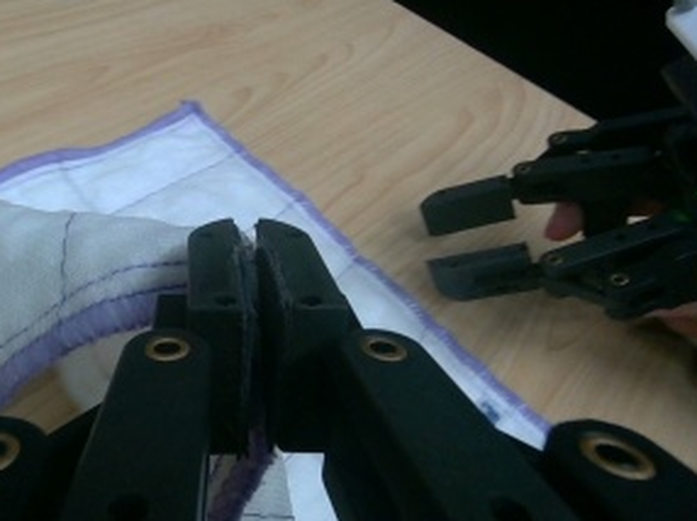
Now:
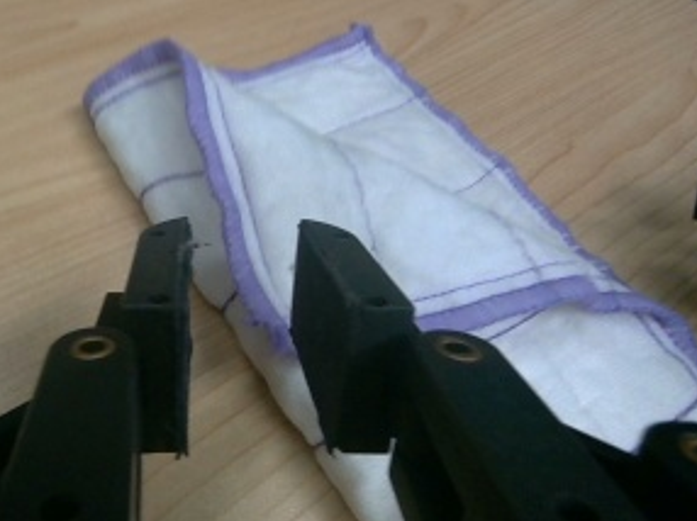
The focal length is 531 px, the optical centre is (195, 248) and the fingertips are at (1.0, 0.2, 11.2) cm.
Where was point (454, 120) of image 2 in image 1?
[264, 168]
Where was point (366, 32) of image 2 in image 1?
[195, 106]
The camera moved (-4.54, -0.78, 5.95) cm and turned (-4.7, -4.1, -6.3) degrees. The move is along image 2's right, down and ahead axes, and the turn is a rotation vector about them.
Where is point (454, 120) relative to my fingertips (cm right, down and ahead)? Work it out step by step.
In image 1: (264, 168)
Lens distortion: small
Without the rotation = (264, 168) rotated by (4.7, 4.1, 6.3) degrees = (315, 132)
Shift in x = 315 − 454 = -139 px
Pixels from centre = 315 − 195 = 120 px
Depth = (focal length × move right − pixels from centre × move ahead) ÷ shift = (531 × (-4.54) − 120 × 5.95) ÷ (-139) = (-2410.74 − 714) ÷ (-139) = -3124.74 ÷ (-139) = 22.5 cm
Right of the camera = (x − centre x) × depth ÷ focal length = (454 − 195) × 22.5 ÷ 531 = 11.0 cm
Down from the camera = (y − centre y) × depth ÷ focal length = (120 − 248) × 22.5 ÷ 531 = -5.4 cm
From the fingertips = (right, down, depth) − fingertips = (11.0, -5.4, 22.5) − (1.0, 0.2, 11.2) = (10.0, -5.6, 11.3) cm
If I closed now, would that point be between the fingertips? no
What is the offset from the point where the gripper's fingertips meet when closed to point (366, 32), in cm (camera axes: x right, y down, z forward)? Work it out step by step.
In image 1: (195, 106)
Lens distortion: small
Without the rotation = (195, 106) rotated by (4.7, 4.1, 6.3) degrees = (252, 61)
Shift in x = 252 − 366 = -114 px
Pixels from centre = 252 − 195 = 57 px
Depth = (focal length × move right − pixels from centre × move ahead) ÷ shift = (531 × (-4.54) − 57 × 5.95) ÷ (-114) = (-2410.74 − 339.15) ÷ (-114) = -2749.89 ÷ (-114) = 24.1 cm
Right of the camera = (x − centre x) × depth ÷ focal length = (366 − 195) × 24.1 ÷ 531 = 7.8 cm
Down from the camera = (y − centre y) × depth ÷ focal length = (32 − 248) × 24.1 ÷ 531 = -9.8 cm
From the fingertips = (right, down, depth) − fingertips = (7.8, -9.8, 24.1) − (1.0, 0.2, 11.2) = (6.8, -10.0, 12.9) cm
If I closed now, would that point be between the fingertips? no
